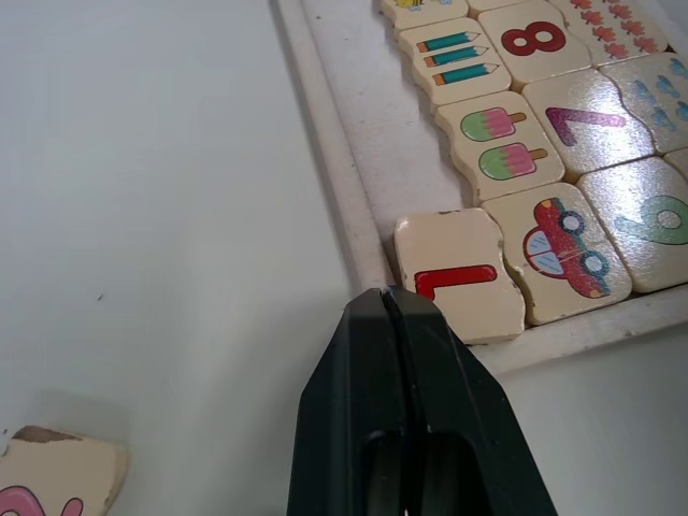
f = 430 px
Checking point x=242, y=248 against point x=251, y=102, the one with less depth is point x=242, y=248.
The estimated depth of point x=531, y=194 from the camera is 4.6 in.
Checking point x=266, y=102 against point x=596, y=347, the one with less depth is point x=596, y=347.
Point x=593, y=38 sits 5.6 in from the camera.
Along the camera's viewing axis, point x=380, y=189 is 4.9 in out.
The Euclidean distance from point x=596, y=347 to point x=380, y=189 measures 2.7 in.
